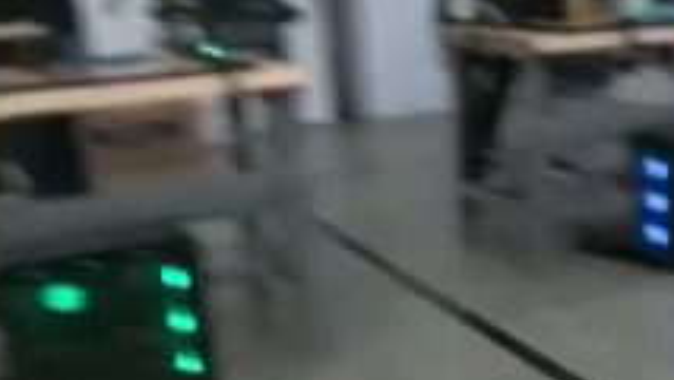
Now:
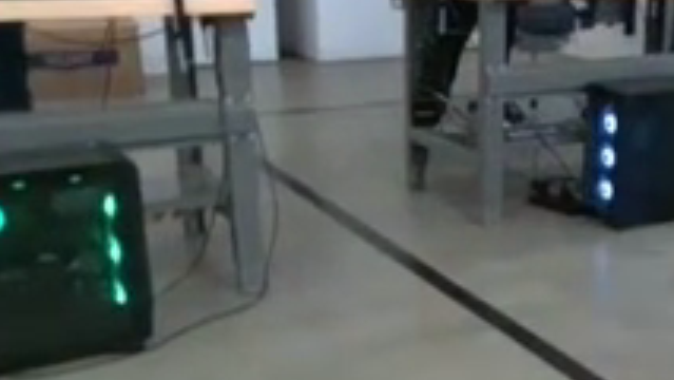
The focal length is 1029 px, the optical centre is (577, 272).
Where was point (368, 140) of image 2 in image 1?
[422, 198]
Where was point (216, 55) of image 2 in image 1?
[270, 127]
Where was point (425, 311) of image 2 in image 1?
[483, 365]
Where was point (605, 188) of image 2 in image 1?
[657, 233]
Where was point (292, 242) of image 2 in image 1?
[352, 302]
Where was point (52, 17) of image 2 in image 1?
[117, 103]
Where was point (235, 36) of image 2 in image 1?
[287, 108]
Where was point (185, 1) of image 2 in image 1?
[239, 78]
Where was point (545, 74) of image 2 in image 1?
[590, 124]
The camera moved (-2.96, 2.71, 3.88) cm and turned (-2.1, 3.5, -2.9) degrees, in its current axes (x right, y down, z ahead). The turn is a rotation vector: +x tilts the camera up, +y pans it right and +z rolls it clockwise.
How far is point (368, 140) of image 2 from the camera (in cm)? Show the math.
In image 1: (422, 198)
Lens distortion: small
With the camera's turn undone = (422, 198) rotated by (2.1, -3.5, 2.9) degrees = (361, 149)
Shift in y = 149 - 140 = 9 px, too small to triangulate
Depth by eye ≈ 461.6 cm
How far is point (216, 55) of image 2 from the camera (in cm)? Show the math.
In image 1: (270, 127)
Lens distortion: small
With the camera's turn undone = (270, 127) rotated by (2.1, -3.5, 2.9) degrees = (207, 68)
Shift in y = 68 - 55 = 13 px
Pixels from centre = 68 - 272 = -204 px
Depth = (focal length · move down - pixels from centre · move ahead) / shift = (1029 · 2.71 - (-204) · 3.88) / 13 = (2788.59 - (-791.52)) / 13 = 3580.11 / 13 = 275.4 cm
